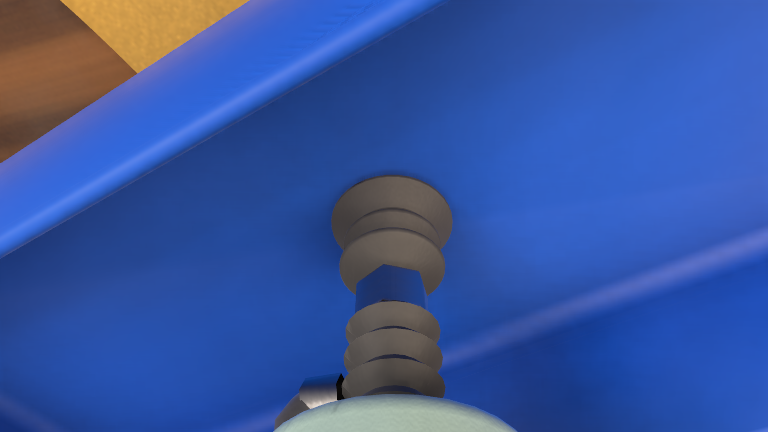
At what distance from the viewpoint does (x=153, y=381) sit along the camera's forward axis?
6.34 inches

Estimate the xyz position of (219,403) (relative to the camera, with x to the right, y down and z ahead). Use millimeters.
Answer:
(-46, 52, 167)

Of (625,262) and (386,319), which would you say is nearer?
(386,319)

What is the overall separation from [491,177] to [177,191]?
62mm

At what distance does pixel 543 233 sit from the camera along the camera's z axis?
0.127m

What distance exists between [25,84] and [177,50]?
0.645ft

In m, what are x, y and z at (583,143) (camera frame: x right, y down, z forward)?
(0.037, -0.014, 0.113)

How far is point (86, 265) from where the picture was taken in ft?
0.438

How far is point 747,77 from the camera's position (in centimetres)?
10.4

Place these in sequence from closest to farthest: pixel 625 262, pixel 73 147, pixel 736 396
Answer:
1. pixel 73 147
2. pixel 736 396
3. pixel 625 262

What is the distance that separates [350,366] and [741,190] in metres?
0.085

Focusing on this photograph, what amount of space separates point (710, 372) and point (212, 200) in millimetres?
103

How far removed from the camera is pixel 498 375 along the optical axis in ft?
0.461

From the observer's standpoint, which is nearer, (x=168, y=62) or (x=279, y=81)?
(x=279, y=81)

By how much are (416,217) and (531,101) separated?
0.097 ft

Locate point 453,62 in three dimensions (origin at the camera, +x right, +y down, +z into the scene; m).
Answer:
(0.012, -0.026, 0.102)

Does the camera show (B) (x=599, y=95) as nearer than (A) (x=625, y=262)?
Yes

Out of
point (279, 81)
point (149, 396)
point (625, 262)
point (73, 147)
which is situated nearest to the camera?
point (279, 81)

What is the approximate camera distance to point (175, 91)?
0.257 ft

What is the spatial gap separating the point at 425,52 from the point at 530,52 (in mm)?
18

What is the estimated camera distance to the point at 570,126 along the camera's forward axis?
0.110 meters

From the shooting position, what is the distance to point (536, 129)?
111 millimetres

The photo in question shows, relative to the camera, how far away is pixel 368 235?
0.355 feet
